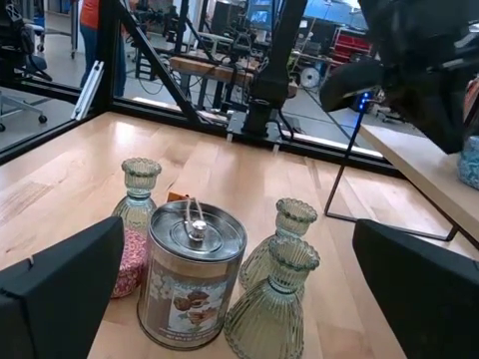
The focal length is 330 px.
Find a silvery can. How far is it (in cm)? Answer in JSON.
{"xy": [192, 269], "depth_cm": 21.6}
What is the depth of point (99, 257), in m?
0.088
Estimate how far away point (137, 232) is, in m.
0.305
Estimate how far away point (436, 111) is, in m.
0.297
